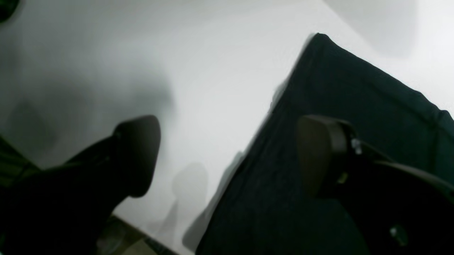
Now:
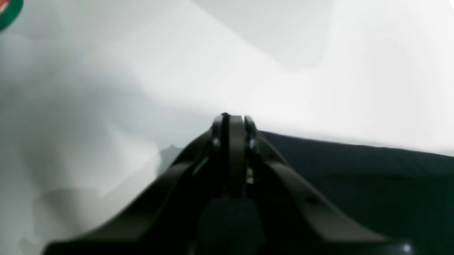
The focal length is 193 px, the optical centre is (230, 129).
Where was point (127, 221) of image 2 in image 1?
on the gripper
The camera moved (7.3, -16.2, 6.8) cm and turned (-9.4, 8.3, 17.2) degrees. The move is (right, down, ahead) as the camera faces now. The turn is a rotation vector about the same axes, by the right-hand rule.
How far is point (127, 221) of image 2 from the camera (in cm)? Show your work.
Same point in image 1: it moves with the camera, so can't triangulate
Depth ≈ 5.4 cm
